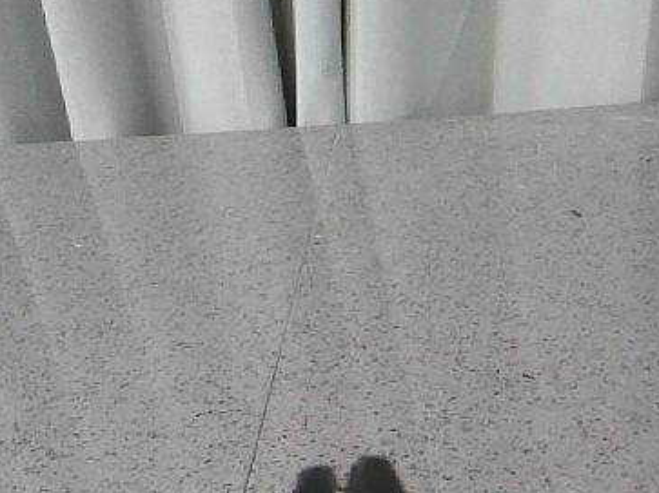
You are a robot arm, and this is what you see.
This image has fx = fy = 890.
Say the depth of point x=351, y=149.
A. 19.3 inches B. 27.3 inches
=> B.
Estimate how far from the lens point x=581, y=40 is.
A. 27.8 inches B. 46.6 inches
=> A.
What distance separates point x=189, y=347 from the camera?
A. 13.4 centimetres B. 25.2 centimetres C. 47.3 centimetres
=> C.
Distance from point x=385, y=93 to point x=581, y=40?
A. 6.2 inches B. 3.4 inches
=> A.
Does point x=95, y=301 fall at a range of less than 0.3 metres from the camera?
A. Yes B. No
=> B.
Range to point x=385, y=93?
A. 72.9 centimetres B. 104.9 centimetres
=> A.
